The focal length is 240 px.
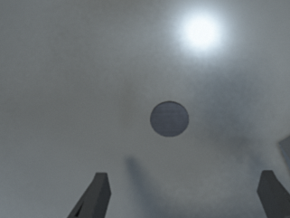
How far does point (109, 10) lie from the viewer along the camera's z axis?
110 millimetres

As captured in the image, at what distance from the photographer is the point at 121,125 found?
5.29 inches

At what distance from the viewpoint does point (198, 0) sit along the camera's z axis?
0.341 ft

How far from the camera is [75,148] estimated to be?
0.472 feet

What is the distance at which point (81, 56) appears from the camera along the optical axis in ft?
0.395

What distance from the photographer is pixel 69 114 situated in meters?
0.134

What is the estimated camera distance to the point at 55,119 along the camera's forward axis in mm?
137

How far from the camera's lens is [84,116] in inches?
5.28

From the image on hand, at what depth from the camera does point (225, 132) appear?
0.130m

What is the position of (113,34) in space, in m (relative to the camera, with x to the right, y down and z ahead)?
(-0.016, -0.037, 0.115)
